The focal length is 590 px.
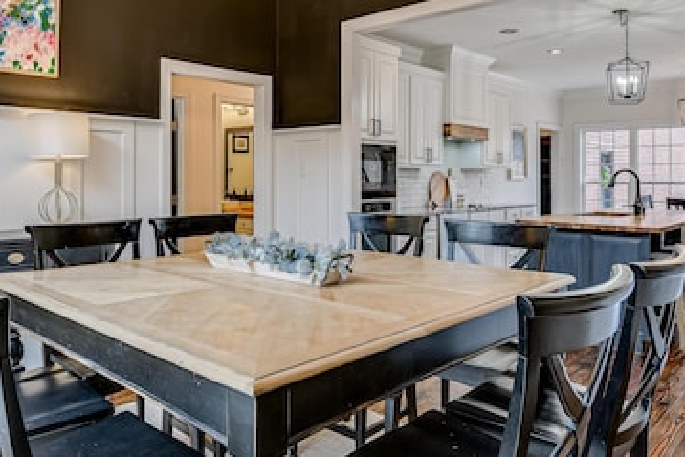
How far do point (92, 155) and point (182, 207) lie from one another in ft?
7.56

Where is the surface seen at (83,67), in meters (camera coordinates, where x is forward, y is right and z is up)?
(3.57, -1.65, 1.03)

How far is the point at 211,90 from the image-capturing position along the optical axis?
608 centimetres

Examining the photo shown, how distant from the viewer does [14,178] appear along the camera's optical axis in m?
3.32

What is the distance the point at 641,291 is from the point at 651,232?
131 inches

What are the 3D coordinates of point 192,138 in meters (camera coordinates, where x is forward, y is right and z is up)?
(6.00, -1.57, 0.95)

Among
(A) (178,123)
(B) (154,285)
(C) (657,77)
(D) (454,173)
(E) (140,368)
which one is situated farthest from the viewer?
(C) (657,77)

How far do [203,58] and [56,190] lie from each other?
1456 mm

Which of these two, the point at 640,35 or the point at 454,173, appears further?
the point at 454,173

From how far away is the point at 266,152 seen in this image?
15.7ft

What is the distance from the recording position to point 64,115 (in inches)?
128

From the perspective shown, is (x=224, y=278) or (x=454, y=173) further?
(x=454, y=173)

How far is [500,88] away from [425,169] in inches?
92.7

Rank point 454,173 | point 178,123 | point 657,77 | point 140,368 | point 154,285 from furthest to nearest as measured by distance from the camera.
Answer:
point 657,77 → point 454,173 → point 178,123 → point 154,285 → point 140,368

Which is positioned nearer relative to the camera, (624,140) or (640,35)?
(640,35)

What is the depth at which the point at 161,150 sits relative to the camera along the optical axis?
4.03 meters

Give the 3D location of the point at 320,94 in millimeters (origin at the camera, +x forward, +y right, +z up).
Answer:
(4432, -175, 1039)

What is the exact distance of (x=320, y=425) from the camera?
1193 millimetres

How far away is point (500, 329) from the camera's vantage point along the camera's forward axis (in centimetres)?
173

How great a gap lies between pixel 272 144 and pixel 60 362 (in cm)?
285

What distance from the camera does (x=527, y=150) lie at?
9298 mm

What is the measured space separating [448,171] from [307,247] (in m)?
5.47

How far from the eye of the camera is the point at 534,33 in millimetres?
5962
